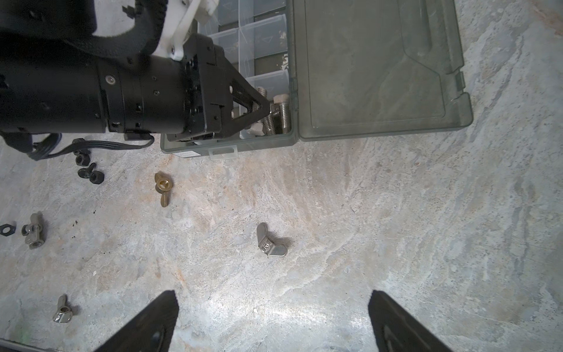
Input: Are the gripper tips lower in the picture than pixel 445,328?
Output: No
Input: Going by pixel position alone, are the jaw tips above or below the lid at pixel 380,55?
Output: Below
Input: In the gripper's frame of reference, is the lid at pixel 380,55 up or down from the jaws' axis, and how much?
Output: 11.8 centimeters up
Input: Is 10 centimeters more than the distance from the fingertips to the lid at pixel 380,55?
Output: No
